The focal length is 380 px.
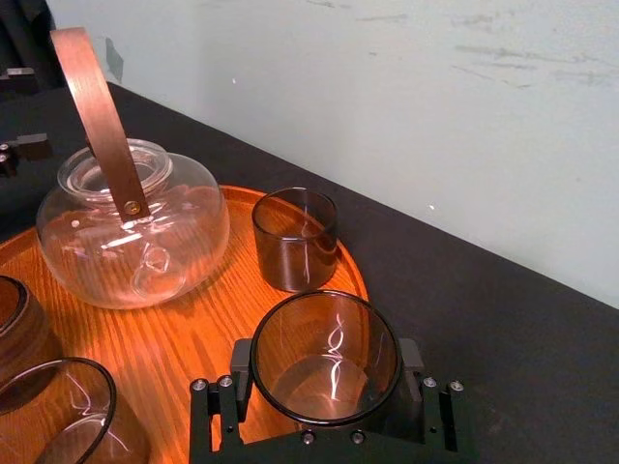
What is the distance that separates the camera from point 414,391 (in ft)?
0.51

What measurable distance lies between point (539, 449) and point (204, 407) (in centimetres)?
19.7

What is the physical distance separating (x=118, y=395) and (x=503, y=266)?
1.015ft

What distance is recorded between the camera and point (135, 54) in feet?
2.14

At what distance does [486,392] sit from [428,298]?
0.08 m

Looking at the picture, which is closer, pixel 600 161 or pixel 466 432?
pixel 466 432

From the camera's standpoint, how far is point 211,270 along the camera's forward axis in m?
0.31

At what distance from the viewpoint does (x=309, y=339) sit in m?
0.20

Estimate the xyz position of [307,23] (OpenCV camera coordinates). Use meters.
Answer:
(-0.005, -0.216, 0.382)

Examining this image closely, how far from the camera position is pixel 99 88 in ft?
0.69

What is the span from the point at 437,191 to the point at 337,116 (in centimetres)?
13.5

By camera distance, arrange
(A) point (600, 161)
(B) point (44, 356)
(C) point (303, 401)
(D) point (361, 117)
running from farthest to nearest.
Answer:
(D) point (361, 117) → (A) point (600, 161) → (B) point (44, 356) → (C) point (303, 401)

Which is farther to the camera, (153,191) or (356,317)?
(153,191)

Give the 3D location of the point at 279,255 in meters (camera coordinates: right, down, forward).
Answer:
(-0.025, 0.013, 0.290)

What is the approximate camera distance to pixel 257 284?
320mm

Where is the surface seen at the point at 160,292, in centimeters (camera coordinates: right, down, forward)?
(-11.0, 4.0, 27.5)

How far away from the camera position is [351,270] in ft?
1.03

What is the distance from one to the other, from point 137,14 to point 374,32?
0.45m

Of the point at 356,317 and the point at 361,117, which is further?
the point at 361,117

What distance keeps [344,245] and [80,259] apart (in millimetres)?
216

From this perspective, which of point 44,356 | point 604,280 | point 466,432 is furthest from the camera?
point 604,280

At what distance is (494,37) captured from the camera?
0.27 meters

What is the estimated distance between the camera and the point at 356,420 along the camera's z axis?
0.504 feet
